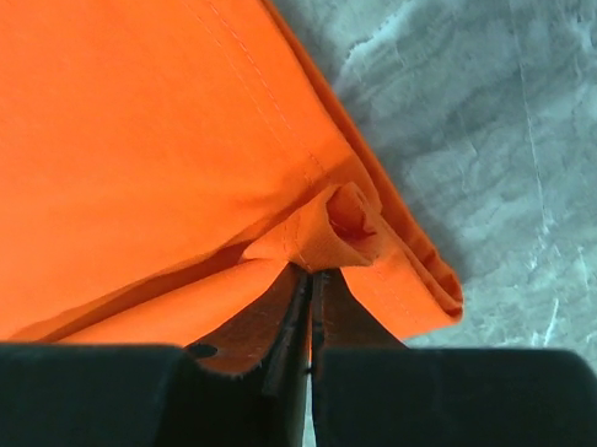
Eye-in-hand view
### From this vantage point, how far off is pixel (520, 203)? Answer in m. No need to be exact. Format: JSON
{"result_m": 0.16}

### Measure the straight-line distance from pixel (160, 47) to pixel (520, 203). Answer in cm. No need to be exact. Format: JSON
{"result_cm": 12}

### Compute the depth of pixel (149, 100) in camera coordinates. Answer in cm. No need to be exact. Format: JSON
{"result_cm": 14}

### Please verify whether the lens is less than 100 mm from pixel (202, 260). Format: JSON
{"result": false}

